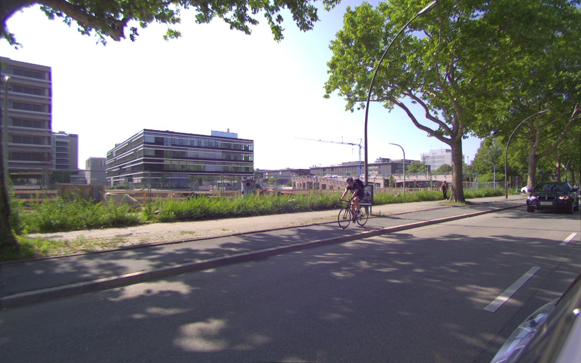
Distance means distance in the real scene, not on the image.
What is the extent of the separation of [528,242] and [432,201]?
16.3m

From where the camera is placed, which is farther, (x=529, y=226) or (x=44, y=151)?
(x=44, y=151)

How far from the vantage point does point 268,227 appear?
9482 mm

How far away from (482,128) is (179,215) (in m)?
39.3

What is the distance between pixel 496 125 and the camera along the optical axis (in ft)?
127

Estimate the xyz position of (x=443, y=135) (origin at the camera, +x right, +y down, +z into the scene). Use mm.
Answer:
(11677, -3001, 22315)

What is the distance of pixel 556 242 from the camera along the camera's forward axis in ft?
25.2

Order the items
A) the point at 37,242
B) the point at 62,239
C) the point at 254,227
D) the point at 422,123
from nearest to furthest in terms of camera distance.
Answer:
the point at 37,242, the point at 62,239, the point at 254,227, the point at 422,123

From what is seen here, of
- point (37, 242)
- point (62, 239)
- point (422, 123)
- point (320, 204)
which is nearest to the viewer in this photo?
point (37, 242)

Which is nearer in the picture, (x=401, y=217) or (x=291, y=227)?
(x=291, y=227)

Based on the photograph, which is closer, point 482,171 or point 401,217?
point 401,217

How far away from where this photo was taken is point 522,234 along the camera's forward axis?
909cm

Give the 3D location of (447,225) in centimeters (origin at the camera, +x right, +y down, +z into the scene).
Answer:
(609, 174, 1138)

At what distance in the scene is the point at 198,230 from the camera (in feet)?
29.7

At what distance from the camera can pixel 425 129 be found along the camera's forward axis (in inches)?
909

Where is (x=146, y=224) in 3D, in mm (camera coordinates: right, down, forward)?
(-4711, 1511, 10086)

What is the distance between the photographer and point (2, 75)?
20.2 ft

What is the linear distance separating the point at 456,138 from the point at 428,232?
14.7 metres

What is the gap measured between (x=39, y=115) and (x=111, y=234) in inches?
3220

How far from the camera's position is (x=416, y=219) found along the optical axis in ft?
40.3

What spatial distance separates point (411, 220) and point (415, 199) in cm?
1298

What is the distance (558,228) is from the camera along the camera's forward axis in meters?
10.1

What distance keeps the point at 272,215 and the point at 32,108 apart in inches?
3204
